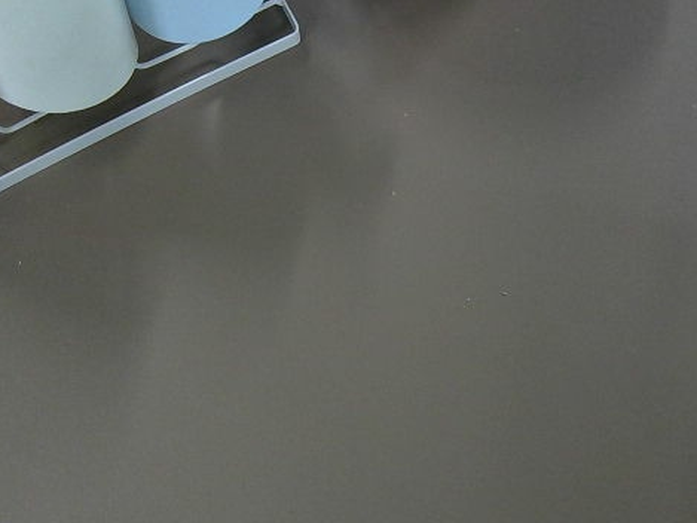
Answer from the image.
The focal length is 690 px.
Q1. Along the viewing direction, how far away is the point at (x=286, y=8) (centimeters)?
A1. approx. 43.4 centimeters

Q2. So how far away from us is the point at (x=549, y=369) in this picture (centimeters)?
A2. approx. 40.7 centimeters

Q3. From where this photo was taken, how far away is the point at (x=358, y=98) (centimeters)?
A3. approx. 43.4 centimeters

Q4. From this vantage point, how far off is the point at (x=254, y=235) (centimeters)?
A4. approx. 42.1 centimeters

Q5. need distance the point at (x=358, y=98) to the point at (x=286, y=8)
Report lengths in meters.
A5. approx. 0.073 meters

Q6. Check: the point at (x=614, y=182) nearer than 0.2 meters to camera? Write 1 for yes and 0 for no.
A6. 0

